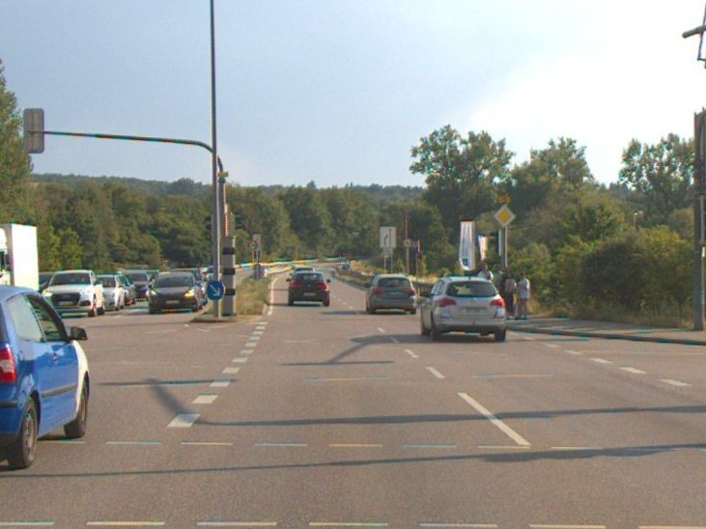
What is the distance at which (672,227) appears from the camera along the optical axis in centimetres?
4562

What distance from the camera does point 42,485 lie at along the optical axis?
11.7 m

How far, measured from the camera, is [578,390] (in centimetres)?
2152

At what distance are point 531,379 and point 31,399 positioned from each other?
40.5 ft

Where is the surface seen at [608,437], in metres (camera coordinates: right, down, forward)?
(2.51, 1.63, 15.29)

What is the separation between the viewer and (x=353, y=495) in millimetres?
11304

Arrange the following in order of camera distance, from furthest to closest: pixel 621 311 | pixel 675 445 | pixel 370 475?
pixel 621 311
pixel 675 445
pixel 370 475

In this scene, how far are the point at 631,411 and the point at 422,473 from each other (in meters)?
6.36

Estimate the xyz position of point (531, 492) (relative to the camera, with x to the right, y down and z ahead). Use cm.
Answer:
(130, 159, 1137)

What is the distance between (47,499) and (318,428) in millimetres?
5556

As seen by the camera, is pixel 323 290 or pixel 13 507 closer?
pixel 13 507

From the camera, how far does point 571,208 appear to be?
57.7 m

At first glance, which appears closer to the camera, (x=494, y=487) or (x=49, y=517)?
(x=49, y=517)

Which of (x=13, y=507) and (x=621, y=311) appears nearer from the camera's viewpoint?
(x=13, y=507)

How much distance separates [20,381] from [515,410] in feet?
24.8

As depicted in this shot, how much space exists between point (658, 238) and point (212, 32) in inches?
575

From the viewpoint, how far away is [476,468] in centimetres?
1274

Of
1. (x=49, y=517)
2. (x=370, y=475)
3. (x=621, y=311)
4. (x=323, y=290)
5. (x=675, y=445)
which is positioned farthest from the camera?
(x=323, y=290)

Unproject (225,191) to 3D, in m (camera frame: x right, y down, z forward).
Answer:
(-4.02, -2.20, 49.32)

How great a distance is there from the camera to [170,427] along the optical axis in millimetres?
16046

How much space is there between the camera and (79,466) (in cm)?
1286

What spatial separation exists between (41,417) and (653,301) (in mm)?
34905

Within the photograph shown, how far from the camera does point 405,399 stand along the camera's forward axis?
19.7 metres
